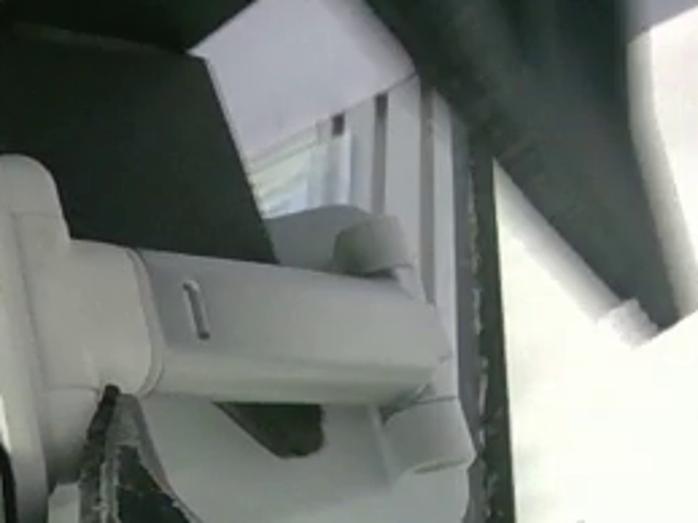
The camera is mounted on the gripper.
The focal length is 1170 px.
### How far does the camera sit from point [375, 481]? [m]
0.193

### Roughly how much farther back than point [74, 63] is point [270, 82]? [m]
0.533

### please estimate depth for point [71, 198]
[m]
0.169

### Check whether point [572, 217] lies at a greater depth than point [287, 491]. (yes/no)
No

### Find out if point [596, 106] is farther than 0.087 metres from the camera
(yes/no)
Yes

### What distance separates point [270, 82] from point [596, 106]? [m]
0.574

### From point [74, 63], how far is point [572, 217]? [m]
0.084

### How far would I have to move to get from point [375, 481] to point [287, 491] in a straight line? [m]
0.017

